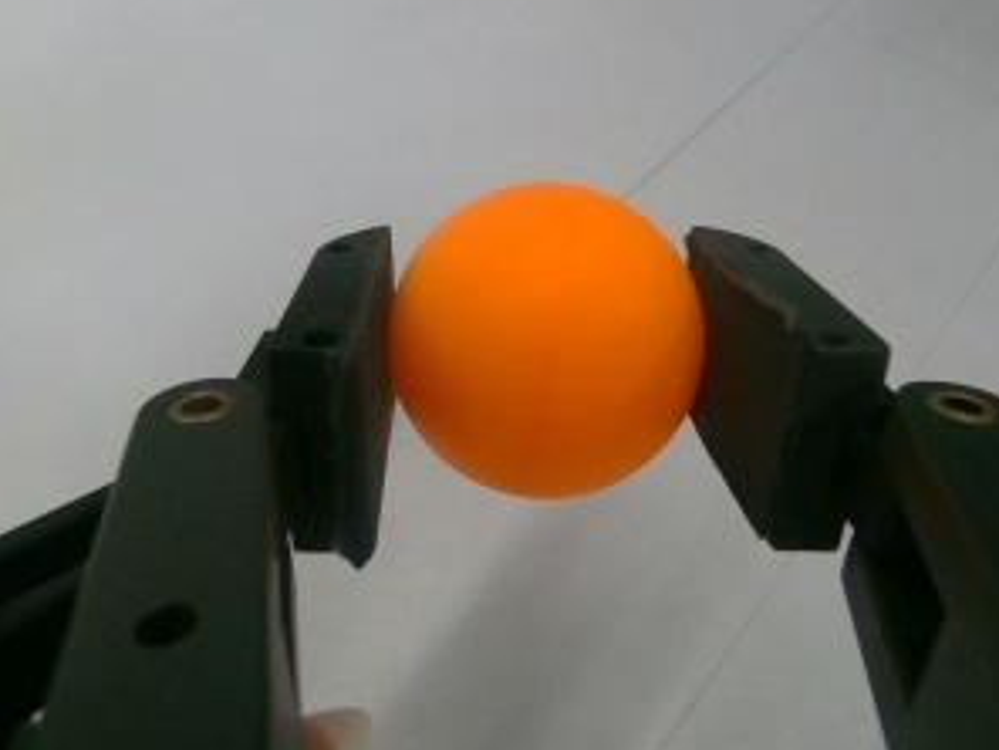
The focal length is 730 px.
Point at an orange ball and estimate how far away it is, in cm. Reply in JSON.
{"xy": [545, 326], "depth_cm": 8.7}
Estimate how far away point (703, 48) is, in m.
0.26
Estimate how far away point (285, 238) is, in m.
0.21
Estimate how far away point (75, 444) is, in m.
0.17
